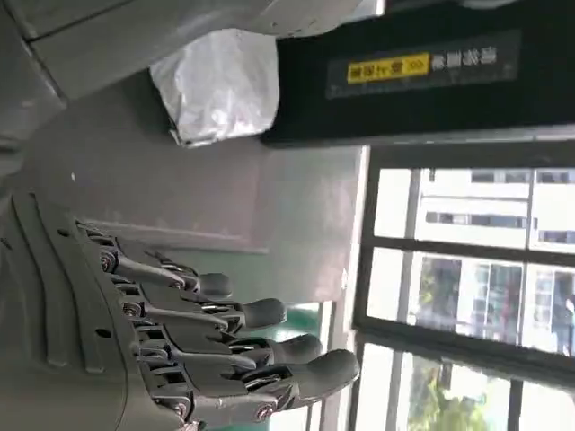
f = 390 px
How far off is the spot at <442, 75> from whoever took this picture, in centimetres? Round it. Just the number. 37
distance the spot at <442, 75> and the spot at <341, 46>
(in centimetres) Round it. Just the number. 12
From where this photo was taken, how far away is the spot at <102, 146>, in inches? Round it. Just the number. 12
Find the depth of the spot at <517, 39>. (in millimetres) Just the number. 337
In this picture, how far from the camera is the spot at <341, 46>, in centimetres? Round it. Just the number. 43
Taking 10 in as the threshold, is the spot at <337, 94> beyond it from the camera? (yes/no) yes
